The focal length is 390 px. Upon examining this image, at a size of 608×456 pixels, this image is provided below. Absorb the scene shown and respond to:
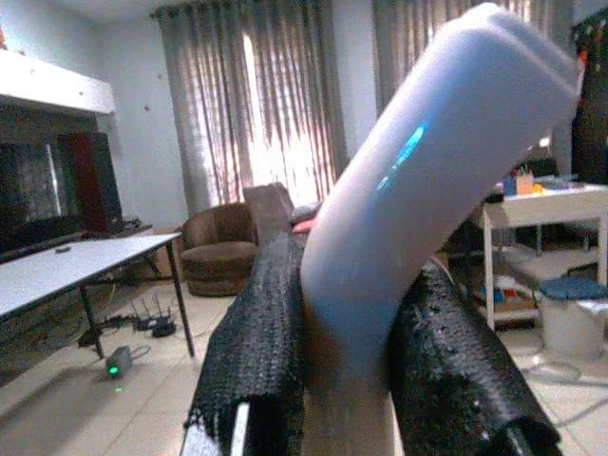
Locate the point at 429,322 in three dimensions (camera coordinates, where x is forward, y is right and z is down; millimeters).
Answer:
(64, 21, 16)

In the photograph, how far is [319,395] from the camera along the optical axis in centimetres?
7.9

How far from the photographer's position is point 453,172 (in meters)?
0.063

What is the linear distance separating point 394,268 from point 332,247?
0.011 m

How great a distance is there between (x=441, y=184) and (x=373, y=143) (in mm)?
14

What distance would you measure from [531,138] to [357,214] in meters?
0.032

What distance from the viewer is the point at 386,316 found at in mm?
69

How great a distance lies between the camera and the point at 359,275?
0.067 m

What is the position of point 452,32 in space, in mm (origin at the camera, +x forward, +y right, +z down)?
(65, 25, -32)

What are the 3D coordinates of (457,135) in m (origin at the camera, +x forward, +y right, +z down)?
(0.062, 0.025, -0.014)

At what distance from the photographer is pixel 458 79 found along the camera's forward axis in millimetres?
62

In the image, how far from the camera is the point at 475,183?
0.064 m

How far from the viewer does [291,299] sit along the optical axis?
71 mm

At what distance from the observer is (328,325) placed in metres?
0.072

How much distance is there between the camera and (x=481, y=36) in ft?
0.203

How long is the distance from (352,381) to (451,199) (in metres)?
0.039
